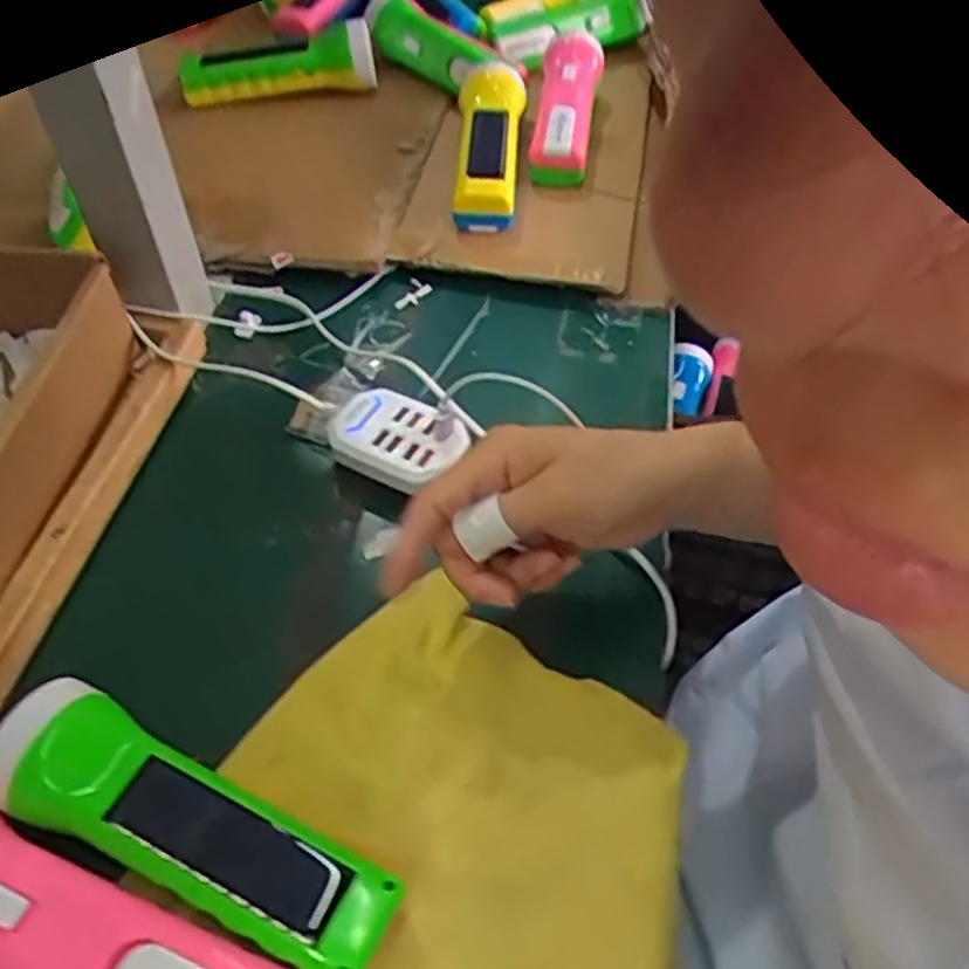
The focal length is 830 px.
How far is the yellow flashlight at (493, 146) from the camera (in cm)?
62.3
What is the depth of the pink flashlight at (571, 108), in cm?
66.7
